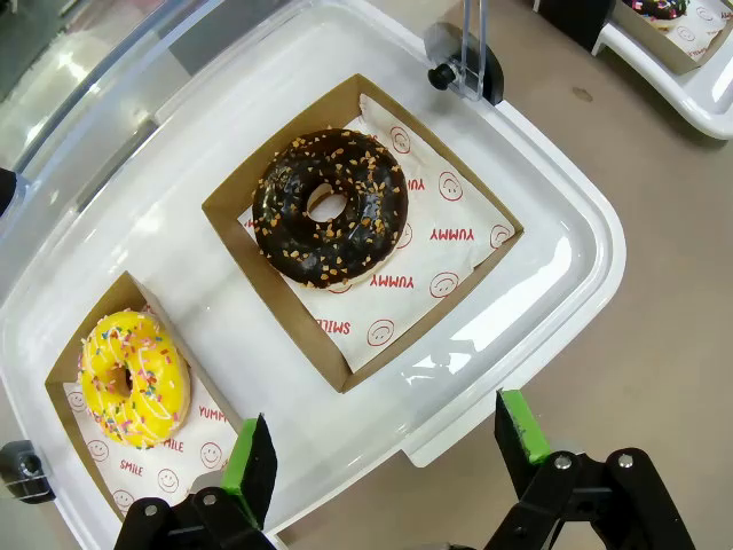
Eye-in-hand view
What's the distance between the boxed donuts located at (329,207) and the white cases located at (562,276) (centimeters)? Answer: I'd say 14.3 cm.
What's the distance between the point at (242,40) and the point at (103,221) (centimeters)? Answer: I'd say 18.1 cm.
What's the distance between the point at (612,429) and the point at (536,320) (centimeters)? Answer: I'd say 9.1 cm.
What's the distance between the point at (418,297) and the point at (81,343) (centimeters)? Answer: I'd say 24.2 cm.
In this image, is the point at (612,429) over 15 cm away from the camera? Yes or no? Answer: Yes
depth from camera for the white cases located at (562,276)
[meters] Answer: I'd estimate 0.219 m.
